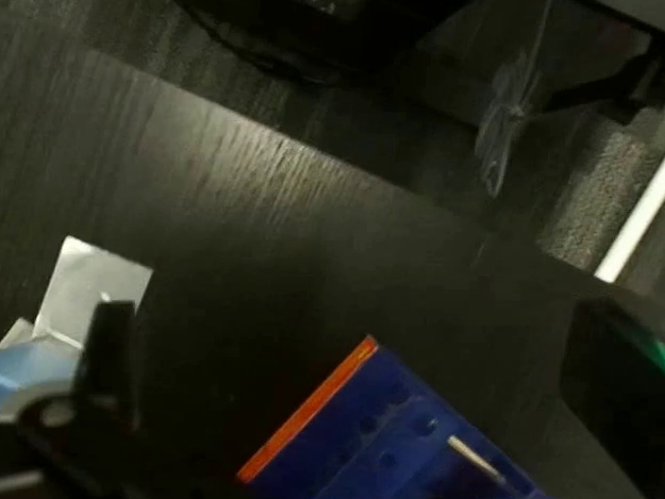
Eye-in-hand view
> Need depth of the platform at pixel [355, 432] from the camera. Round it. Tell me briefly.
Around 39 centimeters.
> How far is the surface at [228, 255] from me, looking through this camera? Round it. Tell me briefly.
About 41 centimeters.
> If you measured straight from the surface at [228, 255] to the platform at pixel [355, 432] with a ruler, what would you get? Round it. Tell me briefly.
Somewhere around 11 centimeters.
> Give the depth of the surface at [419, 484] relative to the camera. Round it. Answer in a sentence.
It's about 37 centimeters away.
